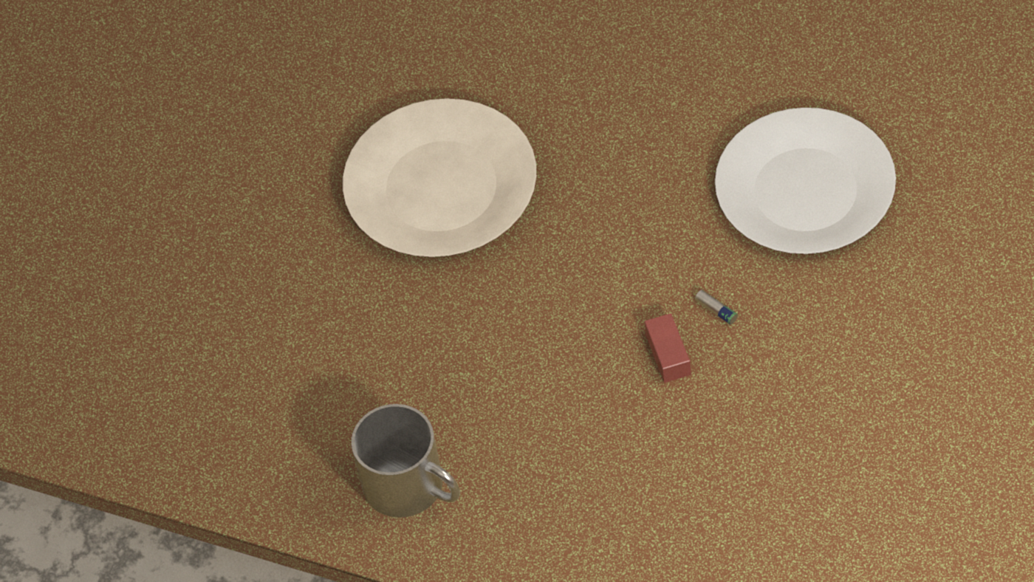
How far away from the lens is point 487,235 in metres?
3.623

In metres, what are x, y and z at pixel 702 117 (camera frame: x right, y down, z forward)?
(0.210, -0.198, 3.712)

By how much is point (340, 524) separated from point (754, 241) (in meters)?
0.554

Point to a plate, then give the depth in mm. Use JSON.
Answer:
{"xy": [439, 177], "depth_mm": 3693}

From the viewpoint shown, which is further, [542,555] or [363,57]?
[363,57]

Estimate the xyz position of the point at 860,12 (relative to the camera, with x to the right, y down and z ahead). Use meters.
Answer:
(0.397, -0.321, 3.775)

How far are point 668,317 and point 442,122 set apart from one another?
38.7 cm

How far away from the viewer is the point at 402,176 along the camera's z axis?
3.698m

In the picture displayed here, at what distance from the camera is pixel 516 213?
143.08 inches

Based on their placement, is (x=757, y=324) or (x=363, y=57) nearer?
(x=757, y=324)

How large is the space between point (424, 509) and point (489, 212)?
1.261 ft

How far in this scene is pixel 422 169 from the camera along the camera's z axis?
3701 millimetres

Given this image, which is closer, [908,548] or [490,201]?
[908,548]

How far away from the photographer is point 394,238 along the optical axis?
3637mm

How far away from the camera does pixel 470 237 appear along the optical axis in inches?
142.94

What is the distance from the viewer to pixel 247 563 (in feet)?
14.382

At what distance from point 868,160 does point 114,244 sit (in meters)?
0.853

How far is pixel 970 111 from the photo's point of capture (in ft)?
12.080
